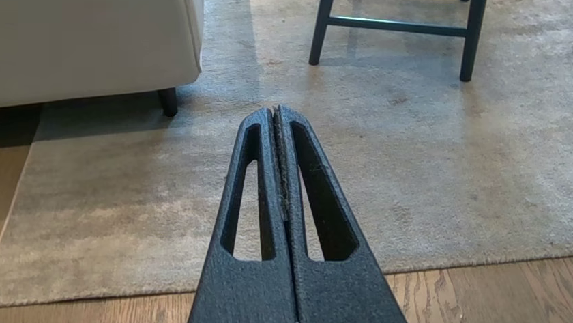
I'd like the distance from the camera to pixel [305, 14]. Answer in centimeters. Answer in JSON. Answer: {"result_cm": 131.5}
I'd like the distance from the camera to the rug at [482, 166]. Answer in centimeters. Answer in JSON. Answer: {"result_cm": 96.3}
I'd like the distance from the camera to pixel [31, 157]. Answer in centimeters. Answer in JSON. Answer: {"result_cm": 97.4}
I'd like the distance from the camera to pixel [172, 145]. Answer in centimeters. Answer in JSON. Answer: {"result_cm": 99.4}
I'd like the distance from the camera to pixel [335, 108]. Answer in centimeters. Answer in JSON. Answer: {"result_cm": 106.9}
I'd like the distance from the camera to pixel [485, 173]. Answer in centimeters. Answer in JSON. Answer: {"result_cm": 95.3}
